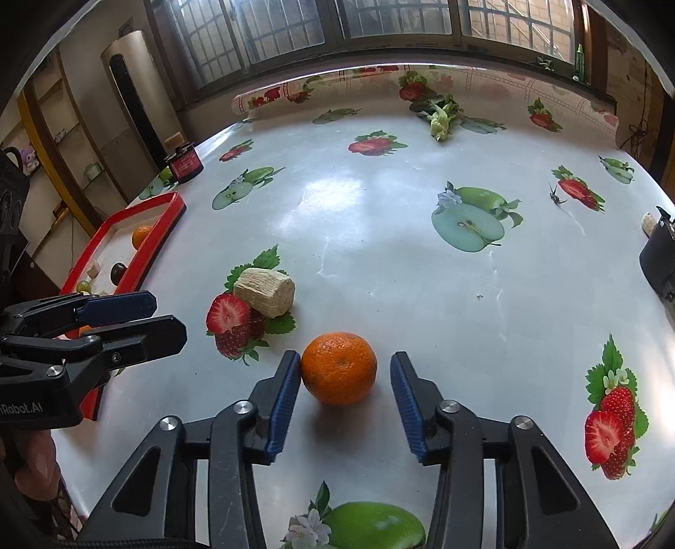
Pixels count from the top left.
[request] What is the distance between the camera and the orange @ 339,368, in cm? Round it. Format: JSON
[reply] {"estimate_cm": 11}
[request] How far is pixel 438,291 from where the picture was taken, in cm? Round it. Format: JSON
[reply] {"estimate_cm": 15}
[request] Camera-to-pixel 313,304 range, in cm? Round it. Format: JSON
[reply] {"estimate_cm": 17}
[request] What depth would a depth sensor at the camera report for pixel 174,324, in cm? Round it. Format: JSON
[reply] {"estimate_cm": 10}
